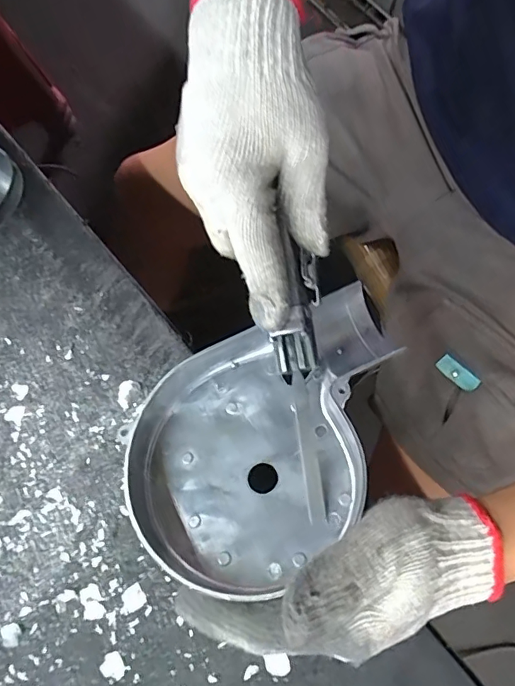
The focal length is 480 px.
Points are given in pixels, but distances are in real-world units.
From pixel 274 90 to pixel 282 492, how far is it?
22.9 cm

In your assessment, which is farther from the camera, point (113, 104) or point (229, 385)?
point (113, 104)

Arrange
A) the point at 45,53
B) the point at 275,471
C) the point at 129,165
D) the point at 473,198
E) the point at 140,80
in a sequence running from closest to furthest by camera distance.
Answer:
the point at 275,471 < the point at 473,198 < the point at 129,165 < the point at 45,53 < the point at 140,80

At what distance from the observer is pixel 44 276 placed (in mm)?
355

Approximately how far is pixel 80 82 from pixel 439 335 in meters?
0.941

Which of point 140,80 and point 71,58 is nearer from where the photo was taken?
point 71,58

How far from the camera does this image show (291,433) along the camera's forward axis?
12.37 inches

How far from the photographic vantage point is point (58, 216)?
0.364m

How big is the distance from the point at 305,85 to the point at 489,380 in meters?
0.309

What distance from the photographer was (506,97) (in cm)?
34.9

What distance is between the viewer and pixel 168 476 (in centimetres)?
31.2

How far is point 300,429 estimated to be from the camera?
0.293 meters

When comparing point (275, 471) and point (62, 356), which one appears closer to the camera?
point (275, 471)

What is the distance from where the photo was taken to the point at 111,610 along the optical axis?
1.033 feet

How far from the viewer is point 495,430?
0.439 metres

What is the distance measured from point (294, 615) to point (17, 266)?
0.298m

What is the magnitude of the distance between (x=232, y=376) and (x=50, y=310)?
5.55 inches

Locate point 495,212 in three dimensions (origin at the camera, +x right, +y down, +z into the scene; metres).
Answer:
(0.205, -0.112, 0.417)

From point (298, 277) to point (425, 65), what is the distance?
0.262m

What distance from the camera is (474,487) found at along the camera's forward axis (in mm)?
445

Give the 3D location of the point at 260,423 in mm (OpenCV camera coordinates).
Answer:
(2, 53, 320)

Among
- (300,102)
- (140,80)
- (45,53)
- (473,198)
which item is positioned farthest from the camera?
(140,80)

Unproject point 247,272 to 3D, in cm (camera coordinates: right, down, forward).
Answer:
(-0.6, -4.1, 28.2)
